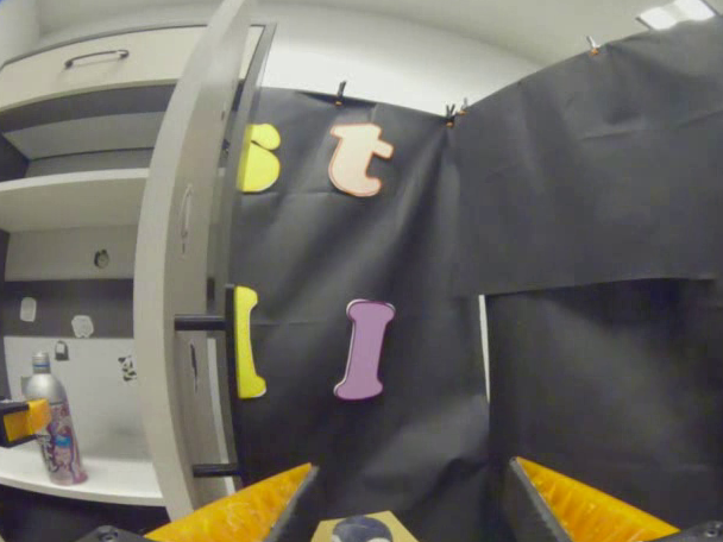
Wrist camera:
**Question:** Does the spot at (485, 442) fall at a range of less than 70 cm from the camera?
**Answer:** nope

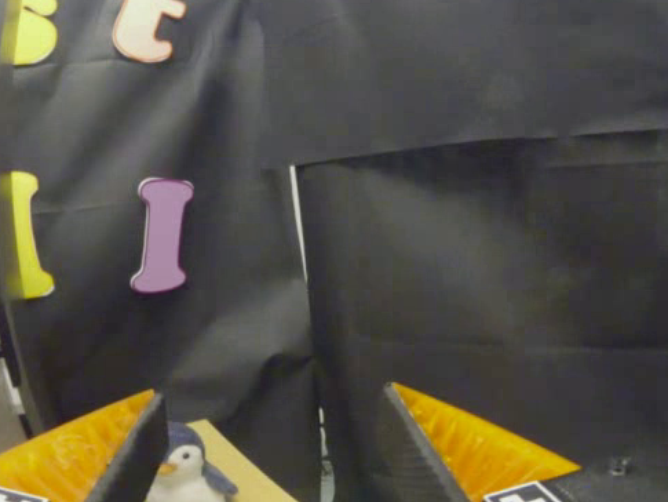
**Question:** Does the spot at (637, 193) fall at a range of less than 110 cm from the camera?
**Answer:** yep

